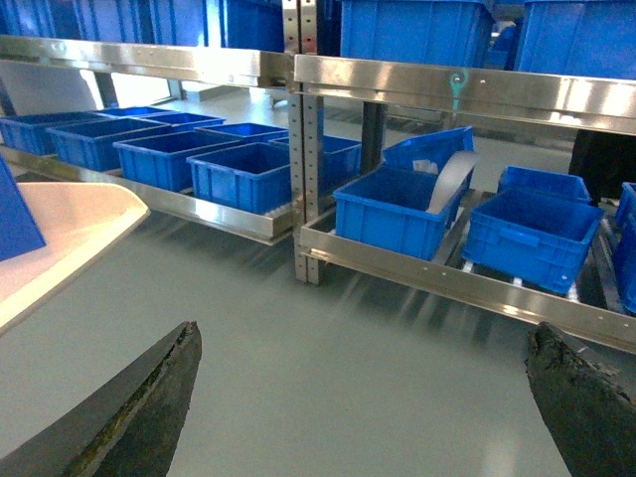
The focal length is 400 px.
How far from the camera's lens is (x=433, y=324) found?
1522 mm

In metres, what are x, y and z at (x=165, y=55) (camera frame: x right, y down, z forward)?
(-0.529, -0.632, 1.308)

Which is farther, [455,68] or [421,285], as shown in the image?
[421,285]

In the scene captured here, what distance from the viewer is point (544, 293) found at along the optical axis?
1093 millimetres

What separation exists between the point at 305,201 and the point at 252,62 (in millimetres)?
522

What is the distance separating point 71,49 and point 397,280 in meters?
1.52

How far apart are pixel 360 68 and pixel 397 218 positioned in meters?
0.45

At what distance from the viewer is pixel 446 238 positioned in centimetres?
138.5

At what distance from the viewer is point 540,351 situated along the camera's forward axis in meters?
0.10

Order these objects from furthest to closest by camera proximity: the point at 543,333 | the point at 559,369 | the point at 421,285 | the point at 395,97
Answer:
the point at 421,285 > the point at 395,97 > the point at 543,333 > the point at 559,369

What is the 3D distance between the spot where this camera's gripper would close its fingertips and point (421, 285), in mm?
1188

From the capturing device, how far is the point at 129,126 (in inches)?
92.90

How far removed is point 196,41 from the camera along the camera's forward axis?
126.5 centimetres

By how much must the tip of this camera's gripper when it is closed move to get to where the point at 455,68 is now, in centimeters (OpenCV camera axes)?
(29.7, -44.3, 83.2)

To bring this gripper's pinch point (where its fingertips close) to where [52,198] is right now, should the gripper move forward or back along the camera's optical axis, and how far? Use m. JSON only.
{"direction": "forward", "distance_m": 0.238}

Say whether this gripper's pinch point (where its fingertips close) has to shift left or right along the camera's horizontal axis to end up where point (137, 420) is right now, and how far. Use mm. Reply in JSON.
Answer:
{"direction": "left", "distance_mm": 43}

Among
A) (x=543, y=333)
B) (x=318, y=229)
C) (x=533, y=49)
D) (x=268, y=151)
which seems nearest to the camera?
(x=543, y=333)

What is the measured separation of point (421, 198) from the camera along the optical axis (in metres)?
1.65

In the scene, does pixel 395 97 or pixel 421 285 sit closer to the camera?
pixel 395 97

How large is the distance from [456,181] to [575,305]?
632mm

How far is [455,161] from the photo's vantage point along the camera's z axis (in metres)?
1.56

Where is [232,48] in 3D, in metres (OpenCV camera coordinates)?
(-0.288, -0.609, 1.218)

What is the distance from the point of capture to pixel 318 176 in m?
1.44

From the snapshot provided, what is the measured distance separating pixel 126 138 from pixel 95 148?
0.17 meters

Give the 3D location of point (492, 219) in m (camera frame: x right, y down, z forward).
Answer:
(0.502, -0.081, 1.197)
